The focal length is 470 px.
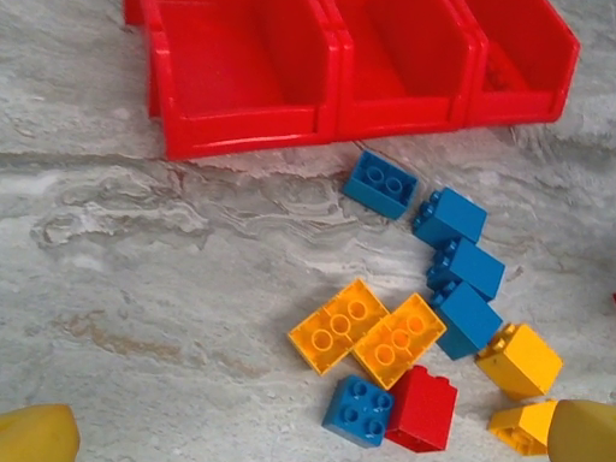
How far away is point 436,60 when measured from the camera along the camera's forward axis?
1.293 feet

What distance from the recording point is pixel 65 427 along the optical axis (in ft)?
0.29

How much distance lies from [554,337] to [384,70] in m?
0.27

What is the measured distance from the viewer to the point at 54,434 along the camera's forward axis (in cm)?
8.4

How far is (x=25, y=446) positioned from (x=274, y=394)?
213 millimetres

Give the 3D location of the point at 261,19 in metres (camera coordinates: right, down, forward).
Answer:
(-0.038, -0.174, 0.396)

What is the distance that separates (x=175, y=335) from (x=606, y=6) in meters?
0.71

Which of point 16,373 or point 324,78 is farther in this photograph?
point 324,78

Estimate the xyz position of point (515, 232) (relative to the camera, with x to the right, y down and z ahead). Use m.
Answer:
(0.177, 0.002, 0.402)

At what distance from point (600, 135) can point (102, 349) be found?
1.713 ft

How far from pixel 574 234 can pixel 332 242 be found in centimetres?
23.8

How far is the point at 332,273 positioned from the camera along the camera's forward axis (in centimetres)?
32.9

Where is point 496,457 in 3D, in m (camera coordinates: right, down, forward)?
(0.124, 0.150, 0.304)

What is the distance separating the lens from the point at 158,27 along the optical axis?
0.908ft

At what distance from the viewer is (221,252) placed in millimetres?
310

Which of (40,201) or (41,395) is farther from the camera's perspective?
(40,201)

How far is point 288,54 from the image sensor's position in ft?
1.19

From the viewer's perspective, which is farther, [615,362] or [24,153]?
[615,362]

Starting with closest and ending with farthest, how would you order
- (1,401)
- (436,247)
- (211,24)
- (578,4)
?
(1,401) < (436,247) < (211,24) < (578,4)

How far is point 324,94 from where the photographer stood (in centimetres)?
32.7

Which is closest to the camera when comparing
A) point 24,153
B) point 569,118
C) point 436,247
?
point 24,153

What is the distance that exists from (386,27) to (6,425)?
44.4cm

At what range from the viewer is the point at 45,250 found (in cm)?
27.5
